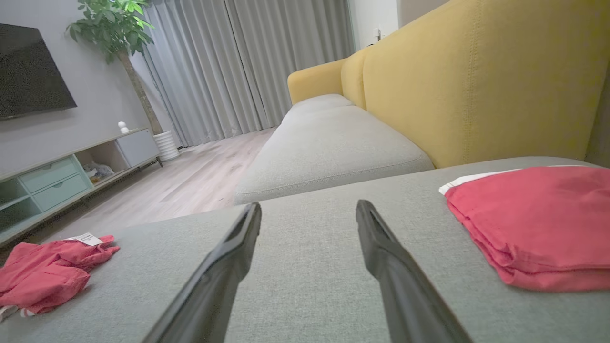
Which one is more in the foreground, the red garment at <43, 276> or the point at <552, 203>?
Answer:
The point at <552, 203>
Give me the range from the camera to the point at <393, 307>. Measure in centimetres.
Answer:
6.7 cm
Need depth of the point at <346, 56> from the camera. Measure in centimetres.
Answer:
332.3 cm
What's the spatial distance between the red garment at <43, 276> and the point at <393, 307>, in centimetres?
Answer:
45.6 cm
Quick one: depth of the point at <365, 276>, in centimetres?
Answer:
23.4 cm
Estimate the true distance between the point at <365, 276> and the point at <346, 56>. Measure in centimetres.
Answer:
371.6 cm
The point at <369, 122> — depth, in centimetres?
Answer:
93.9 cm
What's the z-distance of the point at <120, 130> from the camera, in centimetres?
Answer:
273.6 cm
